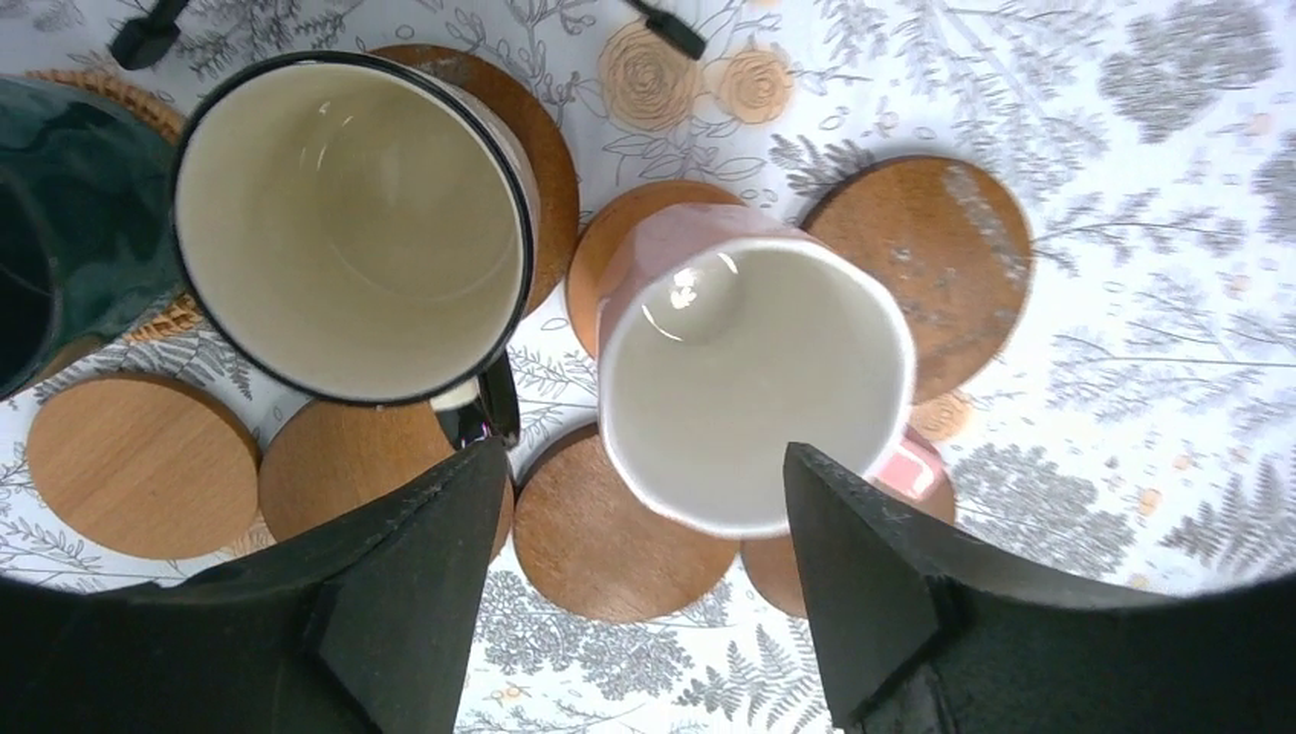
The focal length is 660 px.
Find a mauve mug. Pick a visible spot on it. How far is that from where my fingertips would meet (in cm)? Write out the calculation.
Where the fingertips would meet: pixel (641, 457), depth ~ 14.9 cm
Mauve mug: pixel (754, 332), depth ~ 24.7 cm
Ahead = object depth - fingertip depth = 24.7 - 14.9 = 9.8 cm
Right of the fingertips ~ 4.1 cm
Down from the fingertips ~ -3.4 cm
Straight-line distance = sqrt(ahead**2 + right**2 + down**2) = sqrt(9.8**2 + 4.1**2 + (-3.4)**2) = 11.2 cm
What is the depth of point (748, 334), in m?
0.25
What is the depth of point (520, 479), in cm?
30.4
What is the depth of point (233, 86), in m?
0.15
